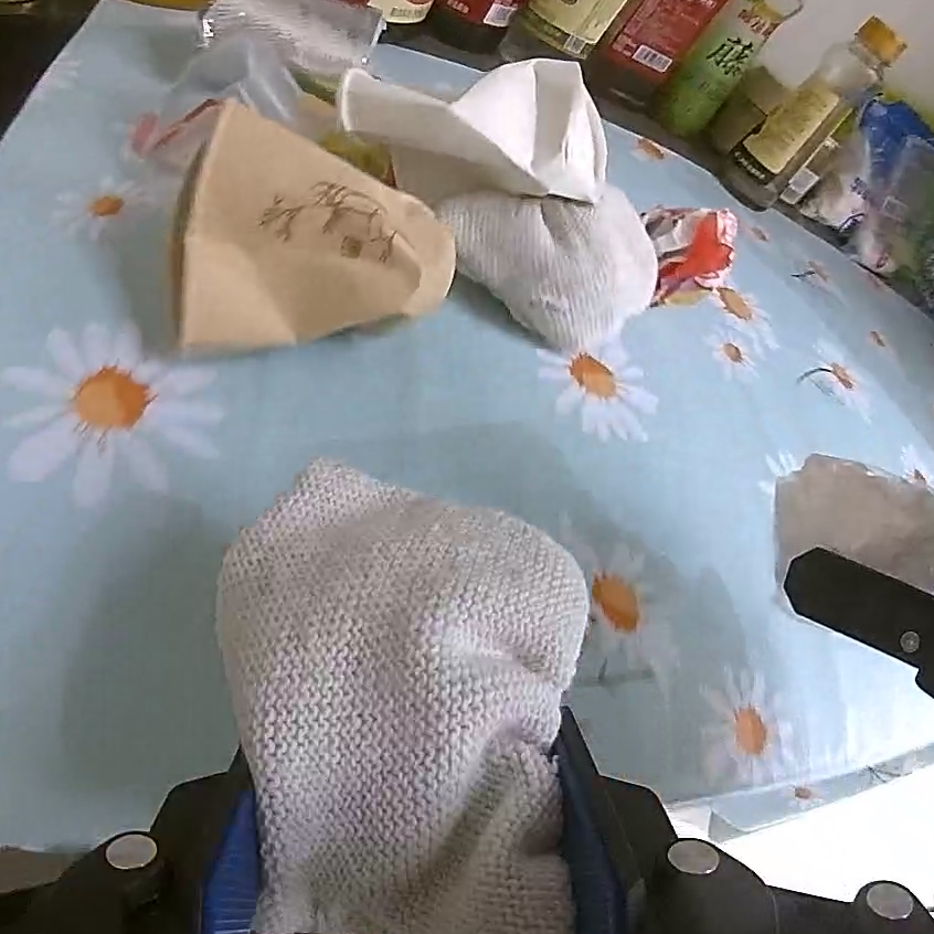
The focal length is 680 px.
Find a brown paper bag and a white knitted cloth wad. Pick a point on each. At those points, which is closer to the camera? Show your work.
Brown paper bag: at (295, 244), depth ≈ 17.9 cm
White knitted cloth wad: at (400, 638), depth ≈ 10.3 cm
Comparison: 10.3 < 17.9
Closer to the camera: white knitted cloth wad
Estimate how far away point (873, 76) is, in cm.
31.5
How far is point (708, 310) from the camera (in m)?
0.34
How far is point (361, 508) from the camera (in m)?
0.12
